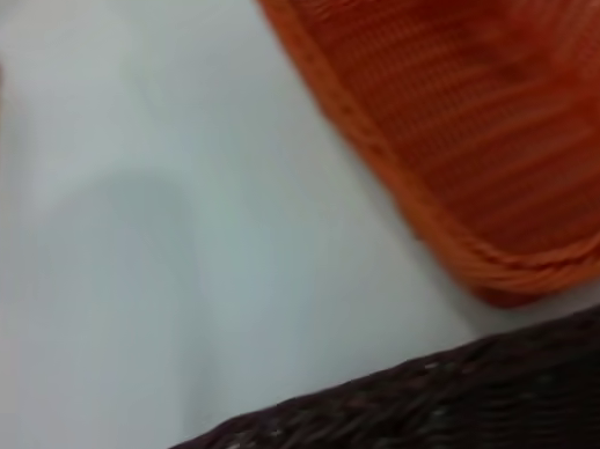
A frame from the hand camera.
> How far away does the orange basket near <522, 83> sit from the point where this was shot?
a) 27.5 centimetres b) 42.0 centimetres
b
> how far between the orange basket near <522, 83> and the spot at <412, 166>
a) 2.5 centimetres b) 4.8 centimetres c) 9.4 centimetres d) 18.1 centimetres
c
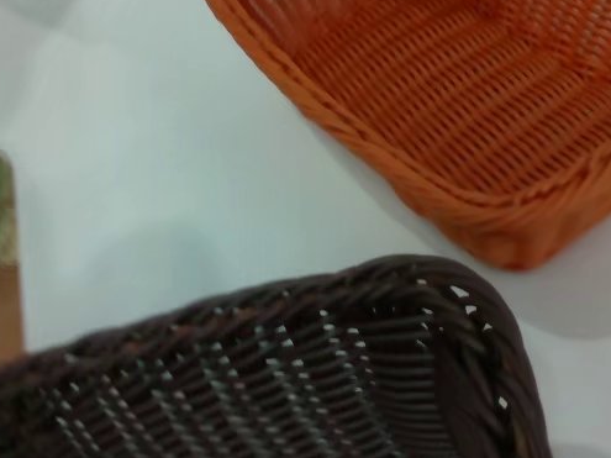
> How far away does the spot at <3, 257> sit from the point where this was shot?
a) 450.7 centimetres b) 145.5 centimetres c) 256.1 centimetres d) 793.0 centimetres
b
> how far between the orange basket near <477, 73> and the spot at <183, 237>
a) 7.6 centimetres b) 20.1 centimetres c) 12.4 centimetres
b
